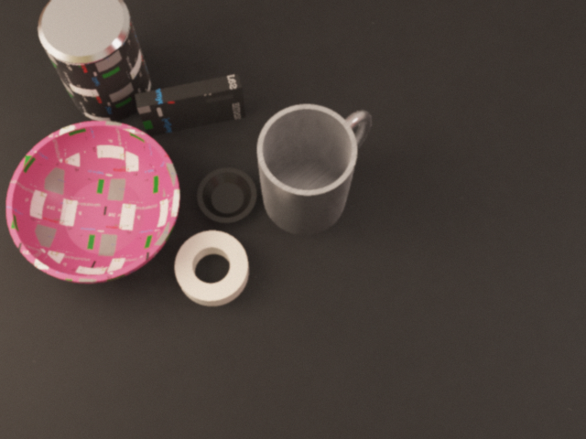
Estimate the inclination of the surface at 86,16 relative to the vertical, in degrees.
90°
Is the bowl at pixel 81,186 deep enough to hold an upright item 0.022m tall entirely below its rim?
yes
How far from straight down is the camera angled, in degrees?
20°
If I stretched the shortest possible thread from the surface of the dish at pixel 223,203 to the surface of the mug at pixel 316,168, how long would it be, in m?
0.005m
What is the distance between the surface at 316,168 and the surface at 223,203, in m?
0.088m
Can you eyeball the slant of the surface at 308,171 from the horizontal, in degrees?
0°
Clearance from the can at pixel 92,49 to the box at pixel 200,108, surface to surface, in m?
0.013m
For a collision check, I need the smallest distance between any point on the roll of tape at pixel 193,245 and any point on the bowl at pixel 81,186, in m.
0.016m
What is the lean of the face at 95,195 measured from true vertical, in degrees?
90°
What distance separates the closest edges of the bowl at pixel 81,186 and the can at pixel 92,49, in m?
0.021m
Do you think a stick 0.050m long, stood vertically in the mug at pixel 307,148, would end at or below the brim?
yes
